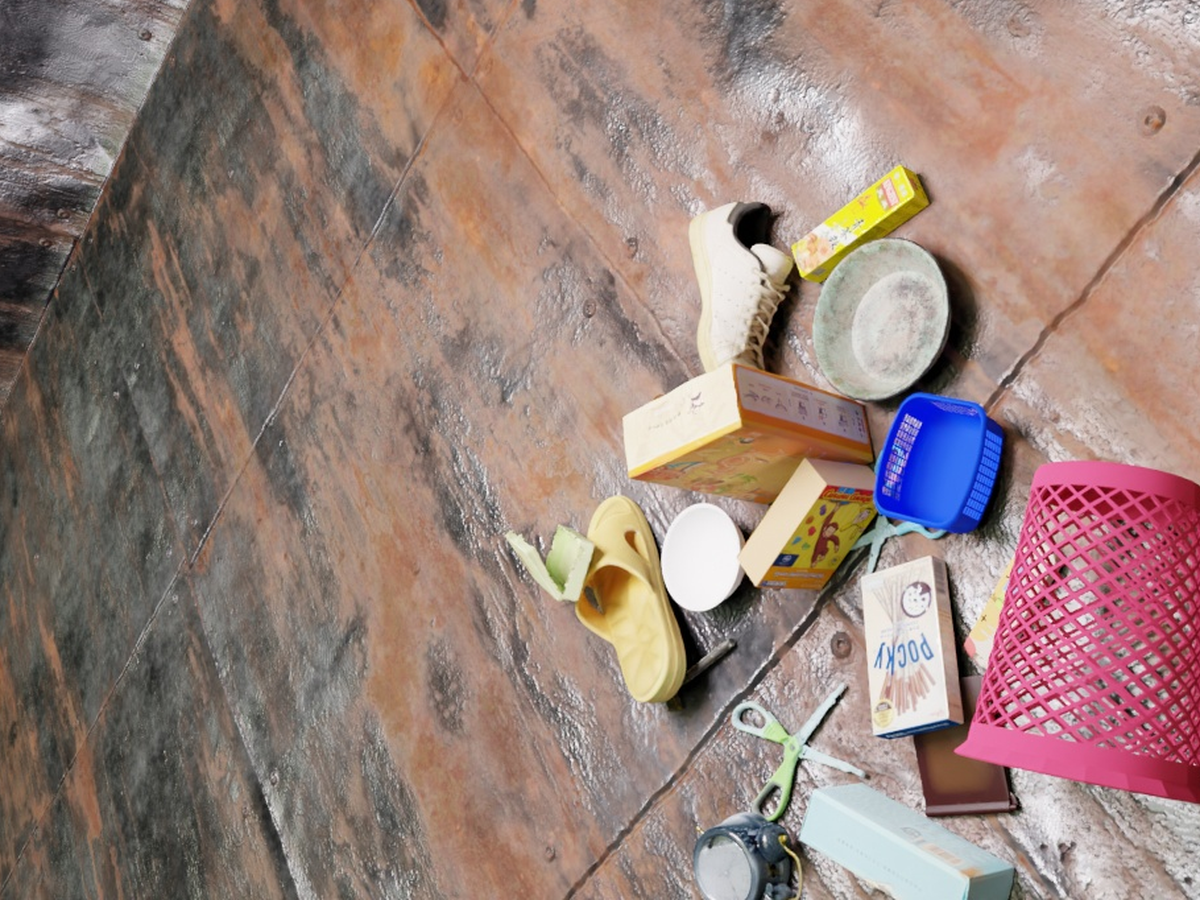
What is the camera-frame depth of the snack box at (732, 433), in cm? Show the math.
Edges: (626, 414), (874, 460)
True span parallel to the image plane ≈ 23.8 cm
Span in the image = √((874 − 626)² + (460 − 414)²) = 252 px
Focal length ≈ 1210 px
Depth = focal length × true span / span in the image = 1210 × 23.8 / 252 = 114.3 cm
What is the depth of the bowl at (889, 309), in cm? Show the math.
Edges: (883, 238), (883, 400)
True span parallel to the image plane ≈ 15.5 cm
Span in the image = 400 − 238 = 162 px
Depth = focal length × true span / span in the image = 1210 × 15.5 / 162 = 115.8 cm
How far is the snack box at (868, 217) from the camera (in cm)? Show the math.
Edges: (797, 271), (920, 179)
True span parallel to the image plane ≈ 15.2 cm
Span in the image = √((920 − 797)² + (271 − 179)²) = 154 px
Depth = focal length × true span / span in the image = 1210 × 15.2 / 154 = 119.4 cm
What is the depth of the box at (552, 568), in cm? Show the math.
Edges: (509, 546), (594, 546)
True span parallel to the image plane ≈ 9.5 cm
Span in the image = 594 − 509 = 85 px
Depth = focal length × true span / span in the image = 1210 × 9.5 / 85 = 135.2 cm
